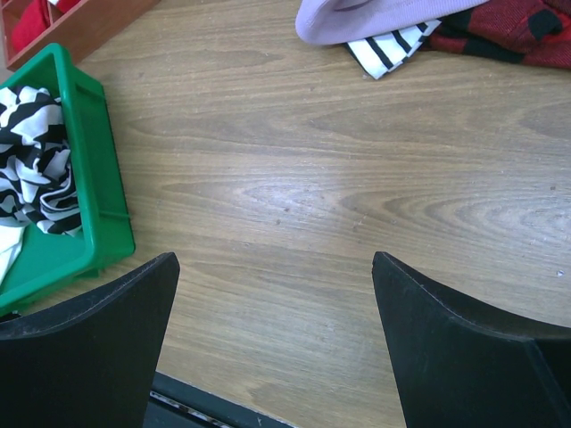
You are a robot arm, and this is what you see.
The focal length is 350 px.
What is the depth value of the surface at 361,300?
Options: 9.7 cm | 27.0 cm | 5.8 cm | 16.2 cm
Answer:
27.0 cm
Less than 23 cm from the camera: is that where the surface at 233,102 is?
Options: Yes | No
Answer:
No
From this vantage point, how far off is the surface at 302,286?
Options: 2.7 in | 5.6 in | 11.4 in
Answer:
11.4 in
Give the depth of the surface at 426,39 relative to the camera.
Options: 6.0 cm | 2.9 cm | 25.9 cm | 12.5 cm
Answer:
25.9 cm
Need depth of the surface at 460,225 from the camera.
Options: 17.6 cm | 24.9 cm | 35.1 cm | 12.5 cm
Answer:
24.9 cm
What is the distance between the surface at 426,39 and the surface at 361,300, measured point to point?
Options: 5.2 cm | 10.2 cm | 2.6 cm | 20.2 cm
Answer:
20.2 cm
